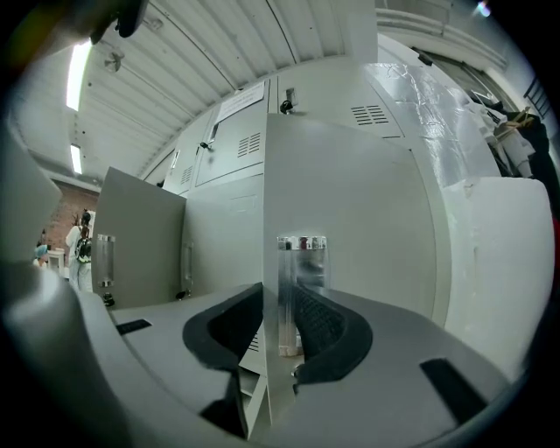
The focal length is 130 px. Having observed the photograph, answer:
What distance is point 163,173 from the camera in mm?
2020

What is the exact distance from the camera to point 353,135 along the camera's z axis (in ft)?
0.676

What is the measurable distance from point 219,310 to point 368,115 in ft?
1.240

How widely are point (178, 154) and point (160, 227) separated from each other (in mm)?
444

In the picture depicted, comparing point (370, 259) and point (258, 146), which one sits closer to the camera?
point (370, 259)

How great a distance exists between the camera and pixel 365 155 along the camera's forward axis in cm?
19.0

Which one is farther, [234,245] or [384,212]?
[234,245]

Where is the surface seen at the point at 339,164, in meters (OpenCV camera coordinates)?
(0.098, -0.094, 0.198)

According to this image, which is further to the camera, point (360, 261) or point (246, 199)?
point (246, 199)

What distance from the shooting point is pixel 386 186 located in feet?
0.563

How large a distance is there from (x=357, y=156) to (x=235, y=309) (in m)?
0.260

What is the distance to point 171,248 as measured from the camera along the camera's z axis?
31.0cm

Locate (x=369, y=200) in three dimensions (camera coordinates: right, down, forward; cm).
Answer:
(13.4, -3.2, 17.6)

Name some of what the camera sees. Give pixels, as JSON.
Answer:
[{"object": "clear handle", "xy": [301, 271]}]

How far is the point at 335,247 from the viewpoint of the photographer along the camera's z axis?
17.9 cm

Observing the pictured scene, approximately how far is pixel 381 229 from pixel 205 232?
36.5cm

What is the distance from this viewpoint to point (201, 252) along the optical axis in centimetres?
29.8

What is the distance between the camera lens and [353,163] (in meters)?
0.192
